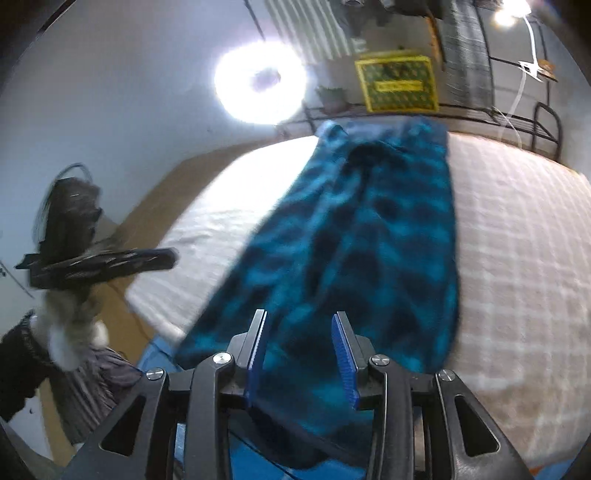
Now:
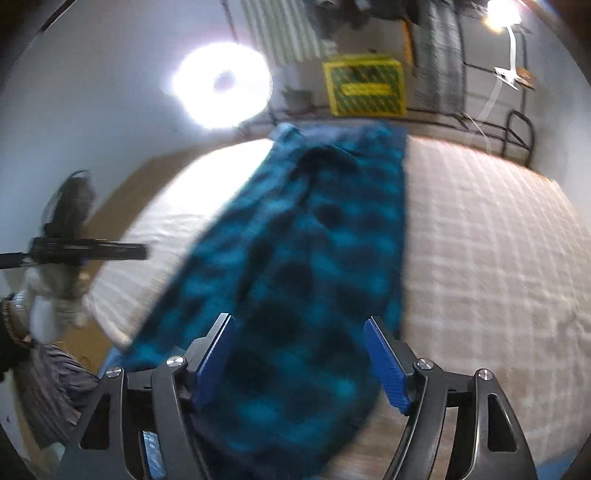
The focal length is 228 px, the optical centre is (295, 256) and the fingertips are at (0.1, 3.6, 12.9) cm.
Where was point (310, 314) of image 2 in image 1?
[378, 297]
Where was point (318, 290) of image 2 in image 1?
[384, 276]
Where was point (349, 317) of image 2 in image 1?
[412, 300]
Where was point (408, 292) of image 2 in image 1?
[461, 278]
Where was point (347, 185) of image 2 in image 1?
[397, 179]
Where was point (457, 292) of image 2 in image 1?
[502, 279]
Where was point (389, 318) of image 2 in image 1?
[448, 301]
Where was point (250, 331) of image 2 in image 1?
[322, 315]
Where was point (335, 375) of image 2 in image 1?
[403, 353]
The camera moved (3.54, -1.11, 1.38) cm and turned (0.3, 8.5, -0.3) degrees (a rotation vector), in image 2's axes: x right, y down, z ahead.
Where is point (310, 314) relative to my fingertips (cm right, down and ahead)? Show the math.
In image 1: (378, 297)
Lens distortion: too large to triangulate
Estimated depth ~ 20.9 cm
Right of the camera = (x - centre x) * depth / focal length = (310 - 295) * 20.9 / 228 = 1.4 cm
Down from the camera = (y - centre y) * depth / focal length = (314 - 256) * 20.9 / 228 = 5.3 cm
From the fingertips = (right, down, depth) - fingertips = (1.4, 5.3, 20.9) - (0.1, 3.6, 12.9) = (1.3, 1.7, 8.0) cm
Would the fingertips close on that exact spot? no
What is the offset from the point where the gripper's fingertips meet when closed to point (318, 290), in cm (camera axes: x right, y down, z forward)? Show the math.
In image 1: (384, 276)
Lens distortion: too large to triangulate
Estimated depth ~ 22.4 cm
Right of the camera = (x - centre x) * depth / focal length = (318 - 295) * 22.4 / 228 = 2.3 cm
Down from the camera = (y - centre y) * depth / focal length = (290 - 256) * 22.4 / 228 = 3.3 cm
From the fingertips = (right, down, depth) - fingertips = (2.3, 3.3, 22.4) - (0.1, 3.6, 12.9) = (2.2, -0.3, 9.5) cm
Would the fingertips close on that exact spot? no
